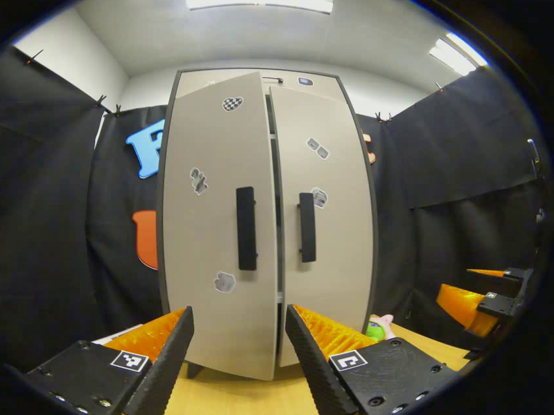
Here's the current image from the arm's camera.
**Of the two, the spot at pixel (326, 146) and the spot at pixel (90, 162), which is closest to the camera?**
the spot at pixel (326, 146)

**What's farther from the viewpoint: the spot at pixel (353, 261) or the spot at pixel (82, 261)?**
the spot at pixel (82, 261)

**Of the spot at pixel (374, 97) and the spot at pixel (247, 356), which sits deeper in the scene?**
the spot at pixel (374, 97)

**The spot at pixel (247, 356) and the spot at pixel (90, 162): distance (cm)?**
110.9cm

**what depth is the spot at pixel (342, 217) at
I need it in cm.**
40.1cm

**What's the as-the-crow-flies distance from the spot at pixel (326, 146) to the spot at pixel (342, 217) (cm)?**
16.6cm

